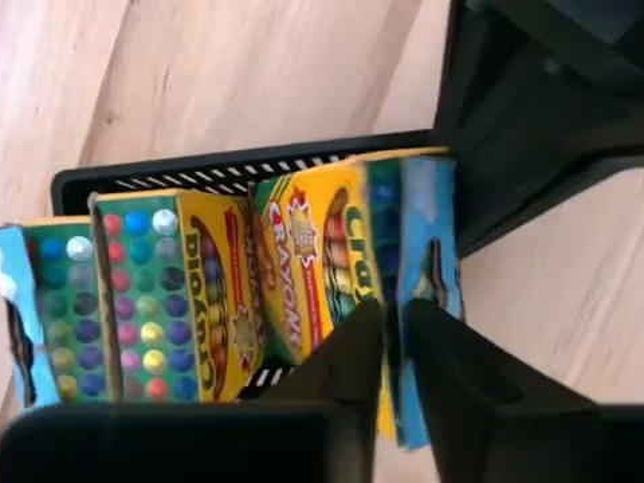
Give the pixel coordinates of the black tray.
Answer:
(136, 175)

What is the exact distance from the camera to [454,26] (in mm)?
100

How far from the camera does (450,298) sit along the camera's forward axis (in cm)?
10.3

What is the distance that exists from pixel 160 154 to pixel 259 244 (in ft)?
0.332

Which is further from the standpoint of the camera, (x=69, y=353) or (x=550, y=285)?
(x=550, y=285)

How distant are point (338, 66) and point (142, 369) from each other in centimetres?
16.2

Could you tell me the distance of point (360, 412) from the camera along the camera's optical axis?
5.8 centimetres

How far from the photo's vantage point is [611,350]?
0.666ft

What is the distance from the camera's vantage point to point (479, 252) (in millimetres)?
209

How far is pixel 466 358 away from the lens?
7.1cm

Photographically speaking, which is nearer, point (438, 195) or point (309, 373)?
point (309, 373)

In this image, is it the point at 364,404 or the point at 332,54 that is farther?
the point at 332,54

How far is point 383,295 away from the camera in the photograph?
0.322 ft

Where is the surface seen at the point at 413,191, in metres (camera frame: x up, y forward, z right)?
(0.011, 0.098, 0.021)

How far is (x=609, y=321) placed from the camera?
0.202 meters

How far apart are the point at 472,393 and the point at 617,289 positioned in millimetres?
186

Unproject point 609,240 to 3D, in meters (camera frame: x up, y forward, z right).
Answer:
(0.000, 0.200, 0.140)

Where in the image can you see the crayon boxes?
(248, 290)

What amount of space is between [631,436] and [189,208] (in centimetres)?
11.1
